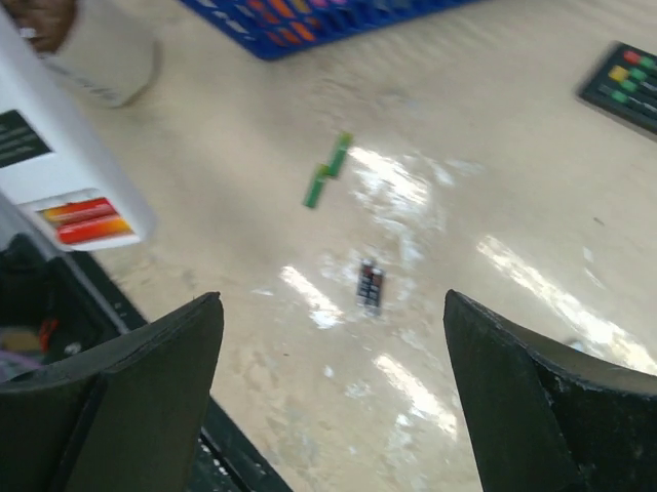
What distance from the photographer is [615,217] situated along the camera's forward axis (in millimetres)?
305

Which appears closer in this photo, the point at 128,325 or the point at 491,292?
the point at 491,292

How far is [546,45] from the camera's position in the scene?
33.4 centimetres

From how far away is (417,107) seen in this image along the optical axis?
1.202 ft

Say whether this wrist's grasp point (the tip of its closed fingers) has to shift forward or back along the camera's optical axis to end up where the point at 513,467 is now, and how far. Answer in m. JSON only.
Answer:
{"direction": "back", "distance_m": 0.060}

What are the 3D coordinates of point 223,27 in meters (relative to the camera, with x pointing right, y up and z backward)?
(-0.101, 0.201, -0.357)

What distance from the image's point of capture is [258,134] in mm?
421

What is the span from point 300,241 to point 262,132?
0.125 meters

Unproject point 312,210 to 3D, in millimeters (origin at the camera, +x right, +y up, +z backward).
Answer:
(-23, 40, -392)

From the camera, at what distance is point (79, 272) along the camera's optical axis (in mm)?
494

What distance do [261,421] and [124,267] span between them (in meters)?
0.240

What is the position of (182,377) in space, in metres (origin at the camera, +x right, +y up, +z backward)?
(-0.041, -0.034, -0.108)

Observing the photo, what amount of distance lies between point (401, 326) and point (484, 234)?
0.343 ft

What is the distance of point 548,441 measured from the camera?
0.075m

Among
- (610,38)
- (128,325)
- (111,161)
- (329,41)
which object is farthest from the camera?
(128,325)

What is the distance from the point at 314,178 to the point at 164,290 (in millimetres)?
209

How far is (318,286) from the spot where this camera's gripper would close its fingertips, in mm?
233

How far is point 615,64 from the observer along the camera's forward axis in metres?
0.302

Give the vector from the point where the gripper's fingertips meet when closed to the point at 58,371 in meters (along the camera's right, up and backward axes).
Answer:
(-0.052, -0.005, 0.073)

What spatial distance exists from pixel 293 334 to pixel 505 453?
305 mm

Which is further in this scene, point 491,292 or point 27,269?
point 27,269

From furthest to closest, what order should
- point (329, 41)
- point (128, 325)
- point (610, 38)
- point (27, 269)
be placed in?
point (27, 269)
point (128, 325)
point (329, 41)
point (610, 38)

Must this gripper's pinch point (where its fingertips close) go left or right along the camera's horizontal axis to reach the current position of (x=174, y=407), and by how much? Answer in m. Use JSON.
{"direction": "left", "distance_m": 0.040}

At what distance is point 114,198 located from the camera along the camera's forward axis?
0.160m

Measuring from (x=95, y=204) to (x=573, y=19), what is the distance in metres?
0.378

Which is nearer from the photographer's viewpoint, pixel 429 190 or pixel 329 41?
pixel 429 190

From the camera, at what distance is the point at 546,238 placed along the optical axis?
1.048 ft
